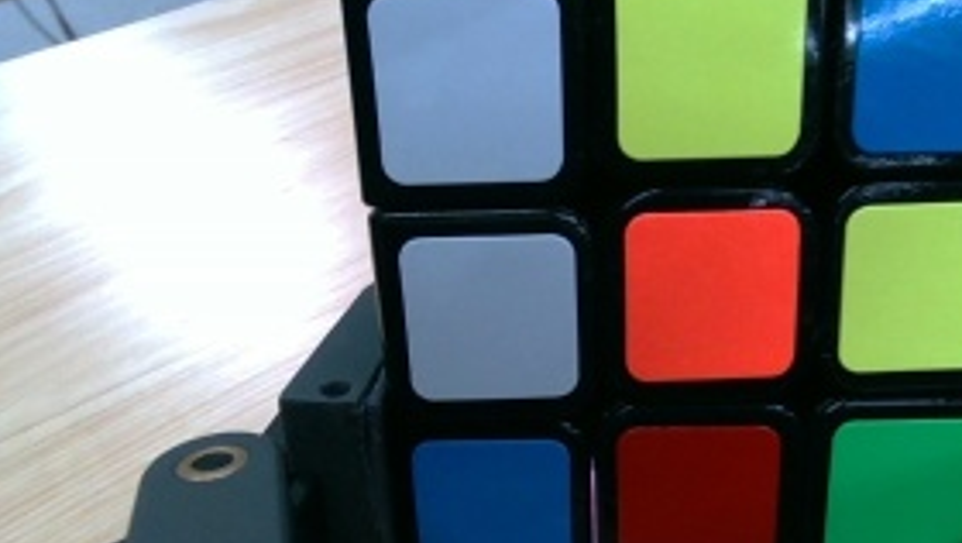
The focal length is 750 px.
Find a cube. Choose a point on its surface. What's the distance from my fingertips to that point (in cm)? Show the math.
Where the fingertips would meet: at (653, 322), depth: about 11.2 cm
Cube: at (702, 262), depth: about 7.2 cm
Ahead = object depth - fingertip depth = 7.2 - 11.2 = -4.0 cm
Right of the fingertips: about 0.1 cm
Down from the fingertips: about -0.6 cm
Distance = sqrt(ahead^2 + right^2 + down^2) = sqrt((-4.0)^2 + 0.1^2 + (-0.6)^2) = 4.0 cm
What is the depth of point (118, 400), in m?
0.21
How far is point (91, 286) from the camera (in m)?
0.25
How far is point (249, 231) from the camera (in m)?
0.27
